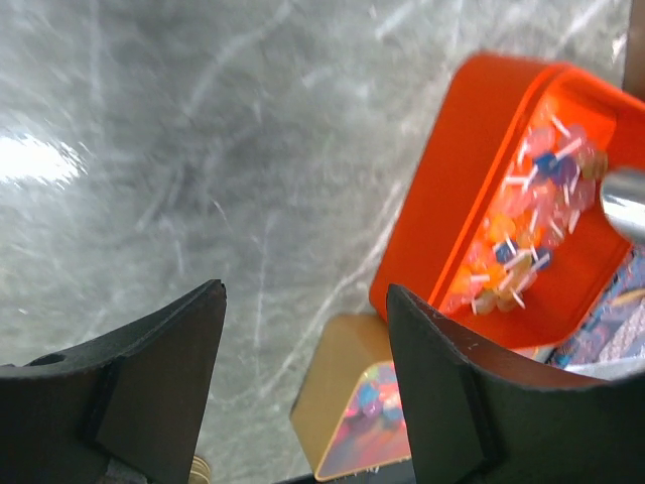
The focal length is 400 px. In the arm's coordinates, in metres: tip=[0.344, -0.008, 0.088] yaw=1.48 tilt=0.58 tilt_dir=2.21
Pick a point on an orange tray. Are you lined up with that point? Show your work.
Orange tray: pixel (496, 93)
Going straight down, the gripper lands at: (247, 213)
Gap right in the image: about 0.125 m
Gap up in the image: about 0.060 m
Image right, in the arm's axes = (cos(yaw), sin(yaw)) = (cos(1.48), sin(1.48)) = (0.091, 0.996)
Image up, in the arm's axes = (-sin(yaw), cos(yaw)) = (-0.996, 0.091)
Move = gap right * image right + gap up * image up = 0.125 * (0.091, 0.996) + 0.060 * (-0.996, 0.091) = (-0.048, 0.130) m
Goal = tip + move = (0.344, -0.008) + (-0.048, 0.130) = (0.296, 0.122) m
Distance to move = sqrt((-0.048)^2 + 0.130^2) = 0.139 m
Lined up (within 0.02 m)? 0.139 >= 0.02, so no
